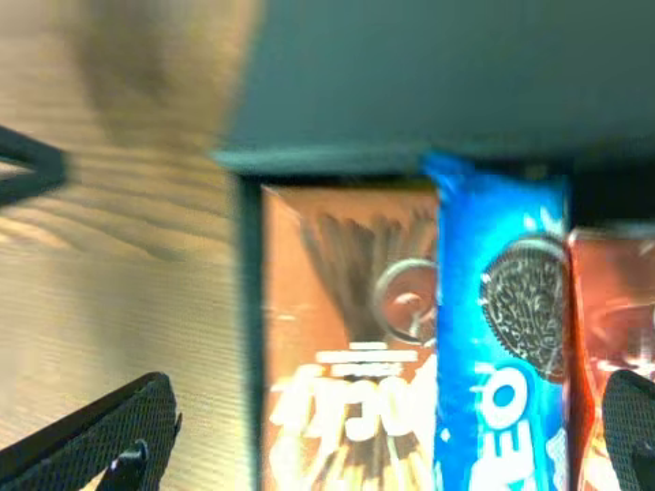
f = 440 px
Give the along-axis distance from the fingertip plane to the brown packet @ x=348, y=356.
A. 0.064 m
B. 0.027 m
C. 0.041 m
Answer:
A.
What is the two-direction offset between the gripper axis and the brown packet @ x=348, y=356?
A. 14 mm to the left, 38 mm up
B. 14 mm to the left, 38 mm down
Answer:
B.
